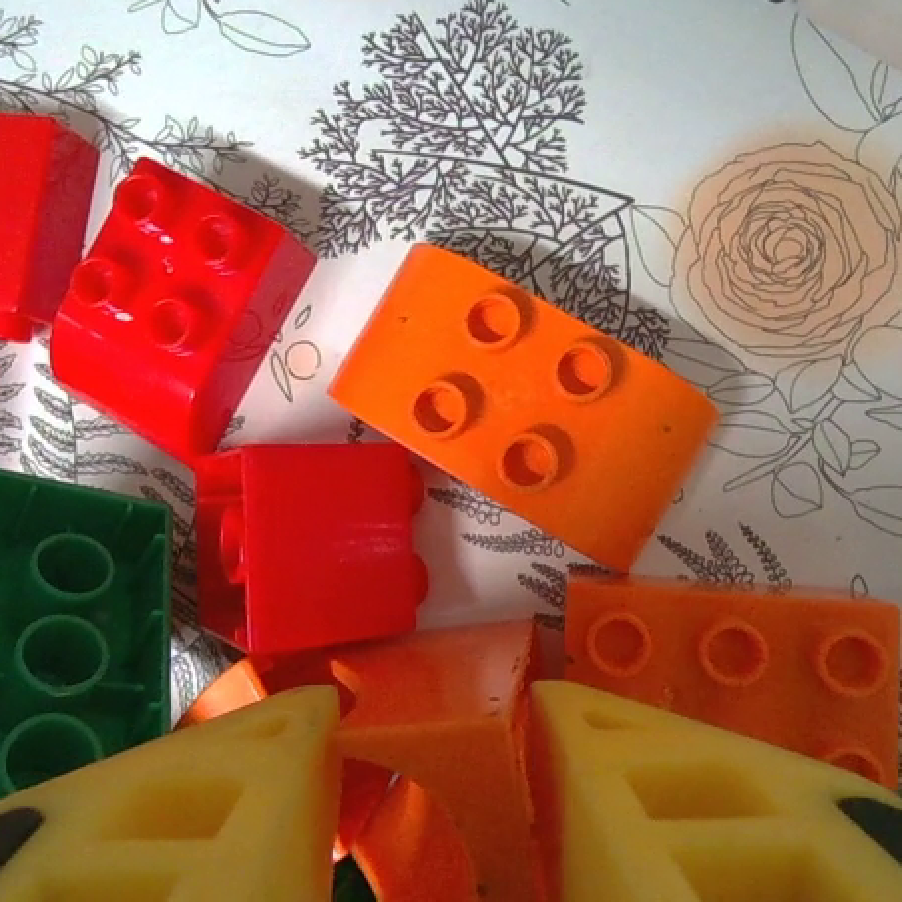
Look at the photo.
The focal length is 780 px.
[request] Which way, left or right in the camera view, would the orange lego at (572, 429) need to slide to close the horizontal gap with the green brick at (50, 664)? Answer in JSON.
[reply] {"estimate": "left"}
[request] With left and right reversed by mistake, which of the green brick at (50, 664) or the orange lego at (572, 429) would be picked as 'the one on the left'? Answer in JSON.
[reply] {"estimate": "the orange lego"}
